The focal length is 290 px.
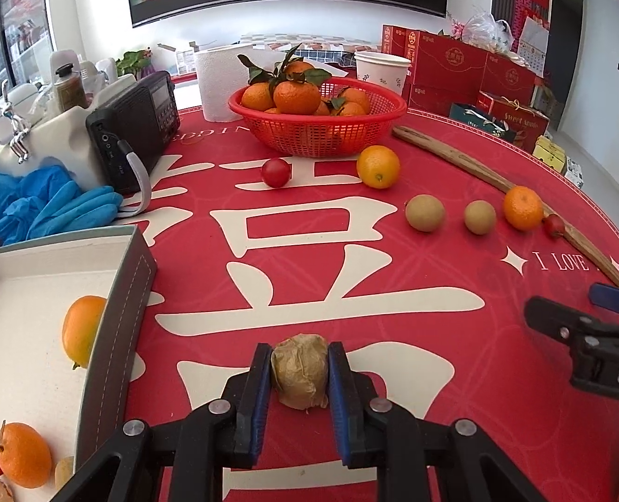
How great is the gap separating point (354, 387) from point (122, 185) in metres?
0.24

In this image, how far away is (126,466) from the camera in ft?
0.14

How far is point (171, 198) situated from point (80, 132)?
10.7 cm

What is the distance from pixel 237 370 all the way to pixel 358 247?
9.9cm

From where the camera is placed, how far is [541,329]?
11.7cm

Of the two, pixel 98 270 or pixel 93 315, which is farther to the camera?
pixel 98 270

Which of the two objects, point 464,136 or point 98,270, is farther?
point 464,136

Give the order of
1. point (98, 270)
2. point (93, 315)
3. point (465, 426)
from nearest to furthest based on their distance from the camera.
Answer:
point (465, 426) < point (93, 315) < point (98, 270)

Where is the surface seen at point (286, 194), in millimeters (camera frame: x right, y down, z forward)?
(-17, -42, 208)

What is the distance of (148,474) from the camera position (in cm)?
4.6

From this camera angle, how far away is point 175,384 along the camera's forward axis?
111 millimetres

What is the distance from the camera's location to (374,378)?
11.6cm

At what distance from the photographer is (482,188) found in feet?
0.75

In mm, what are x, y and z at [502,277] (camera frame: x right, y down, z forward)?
(128, 14, 157)

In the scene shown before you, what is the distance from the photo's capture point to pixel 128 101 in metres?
0.18

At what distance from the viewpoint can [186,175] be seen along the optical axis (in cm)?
23.3

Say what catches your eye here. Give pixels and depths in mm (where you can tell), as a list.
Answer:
- open white box (26, 381)
- red table mat (444, 335): 131 mm
- papery brown husk fruit (299, 371): 96 mm

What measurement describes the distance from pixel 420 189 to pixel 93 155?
0.904ft
